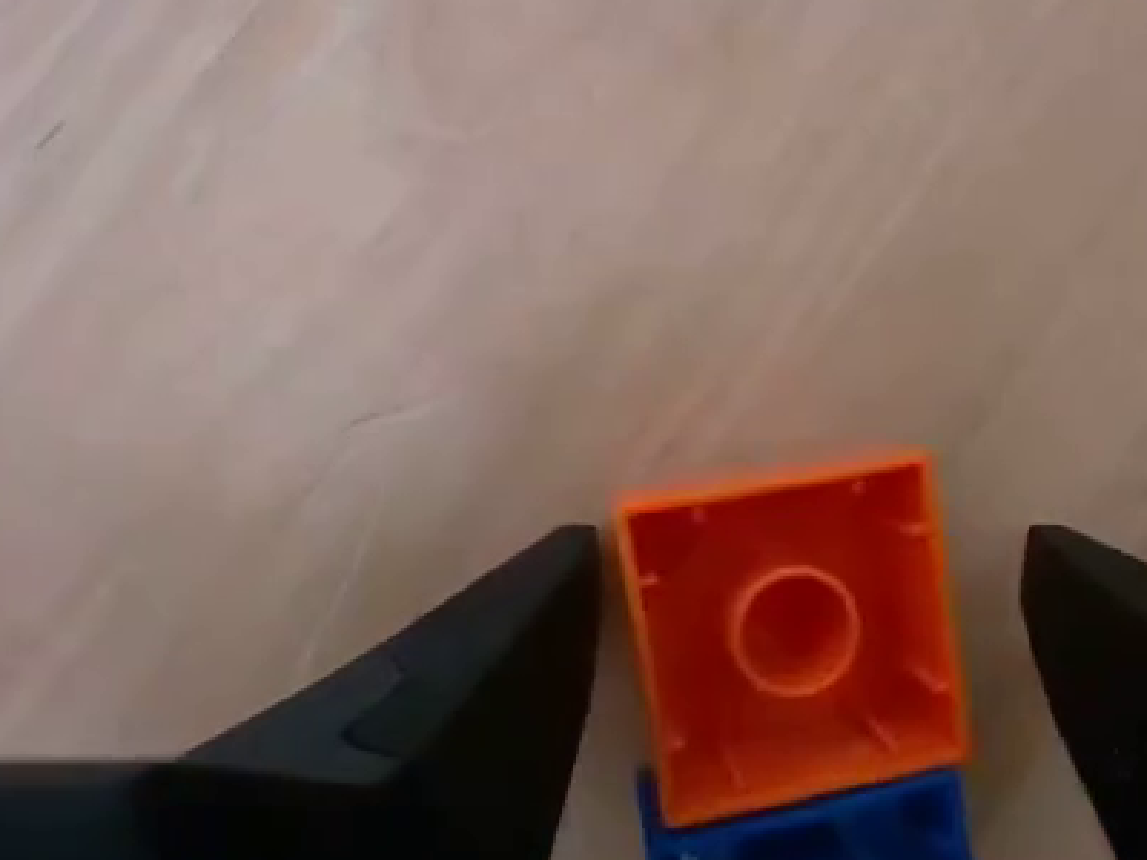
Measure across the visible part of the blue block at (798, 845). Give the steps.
Real span ≈ 3.4 cm
Opposite edges: (643, 845), (970, 845)
Apparent span = 970 - 643 = 327 px
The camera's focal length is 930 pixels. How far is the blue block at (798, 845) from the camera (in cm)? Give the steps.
Depth = focal length * real span / apparent span = 930 * 3.4 / 327 = 9.7 cm
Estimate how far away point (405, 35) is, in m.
0.105
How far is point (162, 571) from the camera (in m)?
0.102
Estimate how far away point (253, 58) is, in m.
0.102
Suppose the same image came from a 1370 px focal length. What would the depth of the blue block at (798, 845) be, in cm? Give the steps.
Depth = focal length * real span / apparent span = 1370 * 3.4 / 327 = 14.2 cm
